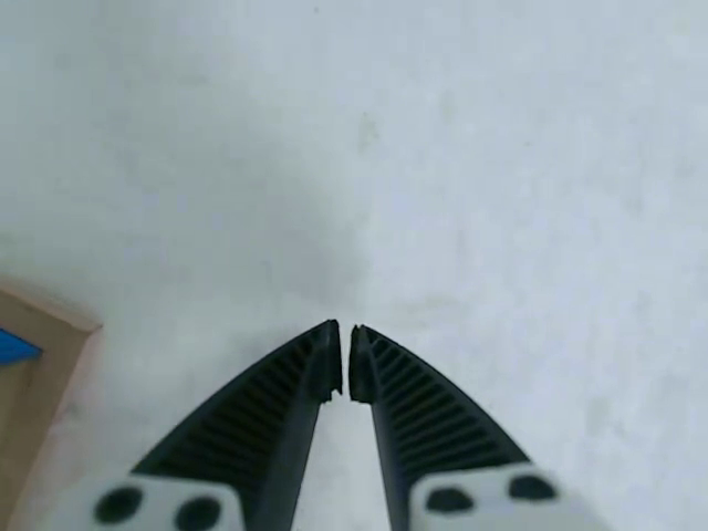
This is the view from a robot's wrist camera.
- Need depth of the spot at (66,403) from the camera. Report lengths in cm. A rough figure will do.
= 15
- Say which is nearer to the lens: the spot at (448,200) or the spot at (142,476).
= spot at (142,476)
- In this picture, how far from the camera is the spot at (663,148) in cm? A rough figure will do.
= 13
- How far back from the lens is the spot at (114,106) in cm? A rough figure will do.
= 14
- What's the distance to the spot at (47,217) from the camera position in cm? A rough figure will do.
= 14
